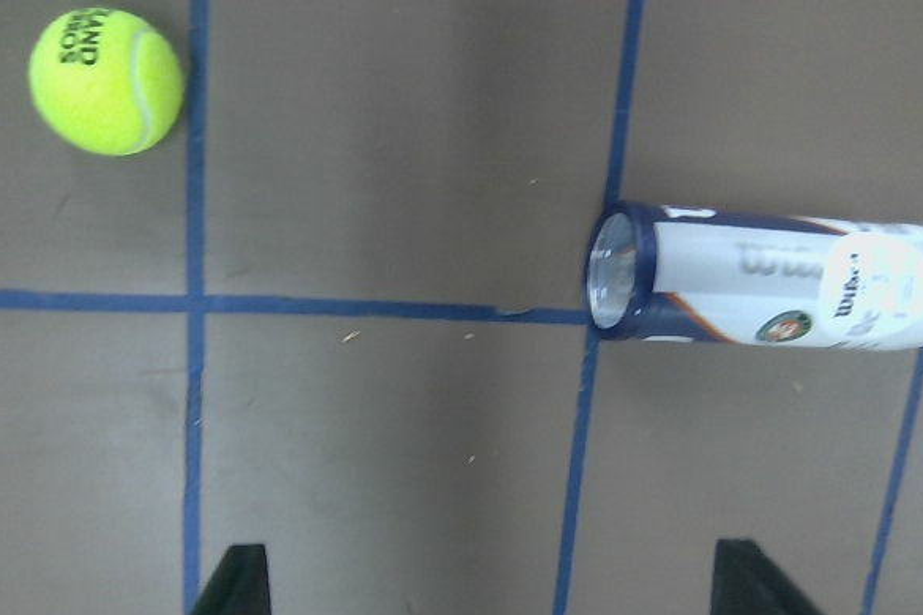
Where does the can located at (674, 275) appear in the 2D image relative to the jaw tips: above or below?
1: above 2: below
1
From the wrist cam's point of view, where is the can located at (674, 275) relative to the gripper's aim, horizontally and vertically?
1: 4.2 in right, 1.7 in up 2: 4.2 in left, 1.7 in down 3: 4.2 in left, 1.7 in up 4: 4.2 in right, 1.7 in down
1
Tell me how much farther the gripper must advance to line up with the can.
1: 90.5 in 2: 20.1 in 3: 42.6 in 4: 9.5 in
4
